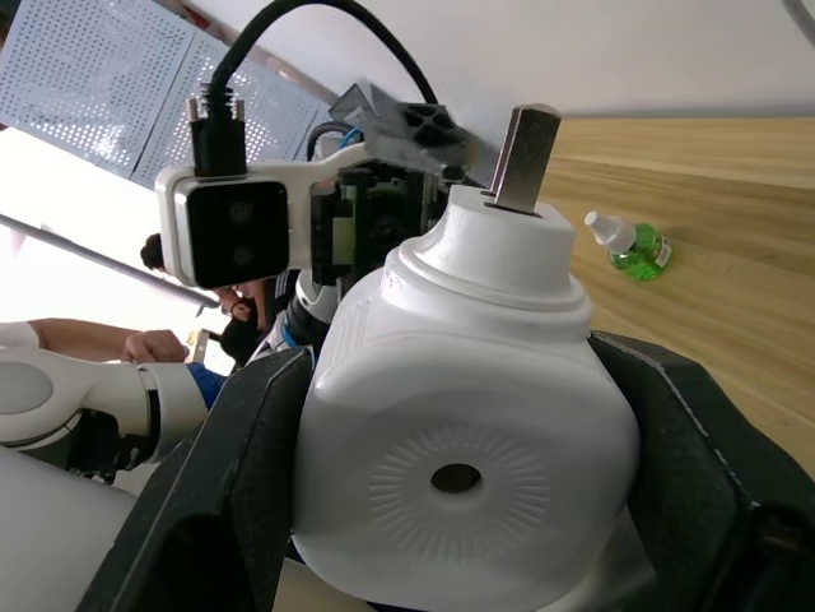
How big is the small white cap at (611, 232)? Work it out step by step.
Physical size ~ 4.3 cm
Endpoints: (584, 219), (633, 243)
Apparent size = sqrt((633 - 584)**2 + (243 - 219)**2) = 55 px
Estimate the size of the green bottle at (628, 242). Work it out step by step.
Physical size ~ 7.7 cm
Endpoints: (591, 211), (662, 271)
Apparent size = sqrt((662 - 591)**2 + (271 - 211)**2) = 93 px
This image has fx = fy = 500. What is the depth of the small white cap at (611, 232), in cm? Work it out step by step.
Depth = focal length * physical size / apparent size = 500 * 4.3 / 55 = 39.1 cm
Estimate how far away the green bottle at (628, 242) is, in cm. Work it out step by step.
Depth = focal length * physical size / apparent size = 500 * 7.7 / 93 = 41.4 cm
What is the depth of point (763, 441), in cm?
6.2
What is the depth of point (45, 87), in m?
1.069
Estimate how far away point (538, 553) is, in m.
0.086
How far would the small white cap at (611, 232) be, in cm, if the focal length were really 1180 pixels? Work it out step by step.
Depth = focal length * physical size / apparent size = 1180 * 4.3 / 55 = 92.3 cm
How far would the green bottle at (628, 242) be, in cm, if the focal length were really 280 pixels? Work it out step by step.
Depth = focal length * physical size / apparent size = 280 * 7.7 / 93 = 23.2 cm
